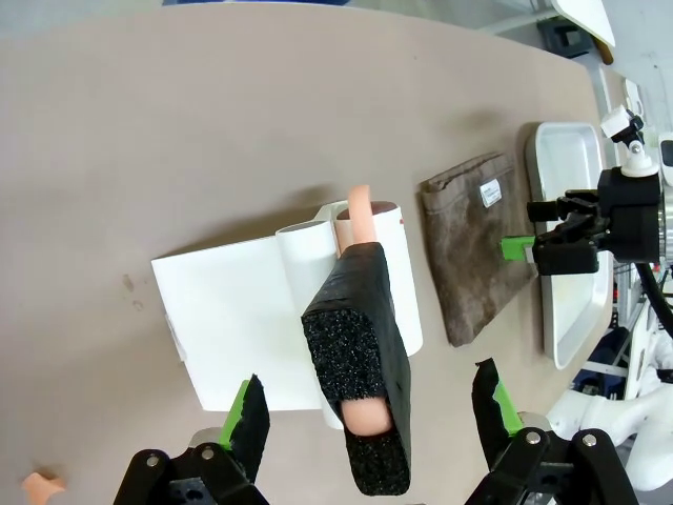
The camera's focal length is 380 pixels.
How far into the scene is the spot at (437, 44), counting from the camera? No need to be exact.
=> 0.34 m
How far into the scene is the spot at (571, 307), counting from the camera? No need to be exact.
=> 0.56 m
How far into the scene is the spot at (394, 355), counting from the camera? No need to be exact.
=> 0.14 m
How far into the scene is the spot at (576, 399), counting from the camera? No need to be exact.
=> 0.72 m
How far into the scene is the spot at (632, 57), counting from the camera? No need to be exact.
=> 2.19 m
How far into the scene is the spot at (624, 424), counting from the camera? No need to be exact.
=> 0.60 m
